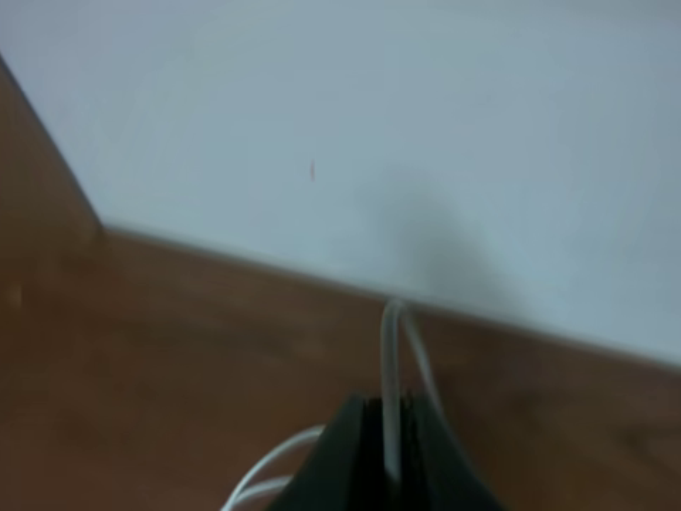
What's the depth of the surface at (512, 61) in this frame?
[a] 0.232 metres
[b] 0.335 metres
b
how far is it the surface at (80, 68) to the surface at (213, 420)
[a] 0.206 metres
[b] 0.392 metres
b
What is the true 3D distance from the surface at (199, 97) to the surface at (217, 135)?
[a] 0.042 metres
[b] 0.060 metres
a
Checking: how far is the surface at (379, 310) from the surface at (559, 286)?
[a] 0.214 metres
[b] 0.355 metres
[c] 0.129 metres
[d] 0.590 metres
a
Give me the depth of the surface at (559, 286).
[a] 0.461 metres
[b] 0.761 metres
a
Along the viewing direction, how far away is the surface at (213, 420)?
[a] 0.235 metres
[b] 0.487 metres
b
